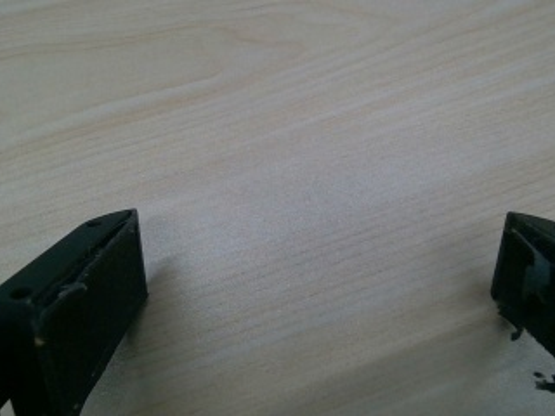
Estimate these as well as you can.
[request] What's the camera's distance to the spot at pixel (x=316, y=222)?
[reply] 0.107 metres
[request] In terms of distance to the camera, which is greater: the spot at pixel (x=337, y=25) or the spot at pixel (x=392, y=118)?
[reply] the spot at pixel (x=337, y=25)
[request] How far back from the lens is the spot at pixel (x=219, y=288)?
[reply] 0.100 metres
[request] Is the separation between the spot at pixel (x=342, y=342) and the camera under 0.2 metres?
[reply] yes
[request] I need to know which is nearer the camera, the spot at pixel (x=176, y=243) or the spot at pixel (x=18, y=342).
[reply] the spot at pixel (x=18, y=342)
